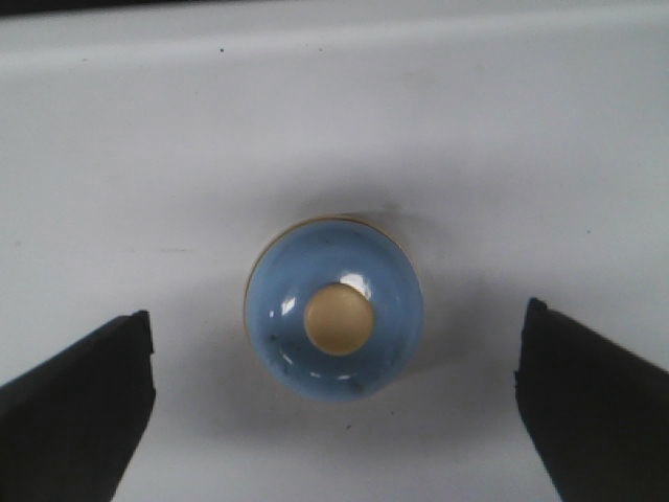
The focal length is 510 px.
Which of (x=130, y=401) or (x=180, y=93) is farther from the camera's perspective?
(x=180, y=93)

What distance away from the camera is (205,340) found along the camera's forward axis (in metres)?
0.187

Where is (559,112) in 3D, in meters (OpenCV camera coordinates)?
(0.088, -0.045, 0.202)

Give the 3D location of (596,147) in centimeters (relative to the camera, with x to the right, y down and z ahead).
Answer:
(10.2, -3.1, 20.1)

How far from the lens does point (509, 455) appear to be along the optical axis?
189 millimetres

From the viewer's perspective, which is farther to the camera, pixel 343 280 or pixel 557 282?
pixel 557 282

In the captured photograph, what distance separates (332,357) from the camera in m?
0.154

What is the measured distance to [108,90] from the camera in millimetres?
193

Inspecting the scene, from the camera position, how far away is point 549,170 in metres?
0.199

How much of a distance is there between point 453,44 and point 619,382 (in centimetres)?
15.8

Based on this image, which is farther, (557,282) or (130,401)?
(557,282)

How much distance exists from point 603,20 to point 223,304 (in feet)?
0.610

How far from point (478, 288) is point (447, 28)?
0.333 feet

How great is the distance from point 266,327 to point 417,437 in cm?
7.6

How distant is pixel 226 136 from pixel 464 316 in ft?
0.369

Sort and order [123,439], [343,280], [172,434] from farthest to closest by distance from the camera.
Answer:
[172,434] → [343,280] → [123,439]

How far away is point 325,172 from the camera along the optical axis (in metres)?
0.195

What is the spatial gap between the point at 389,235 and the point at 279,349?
63 mm

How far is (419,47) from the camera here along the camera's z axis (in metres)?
0.201

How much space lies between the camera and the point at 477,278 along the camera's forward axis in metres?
0.194

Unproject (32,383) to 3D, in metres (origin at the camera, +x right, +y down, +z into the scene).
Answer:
(-0.042, 0.021, 0.071)

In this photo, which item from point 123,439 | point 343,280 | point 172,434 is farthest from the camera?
point 172,434

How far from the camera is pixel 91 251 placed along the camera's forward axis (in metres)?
0.187
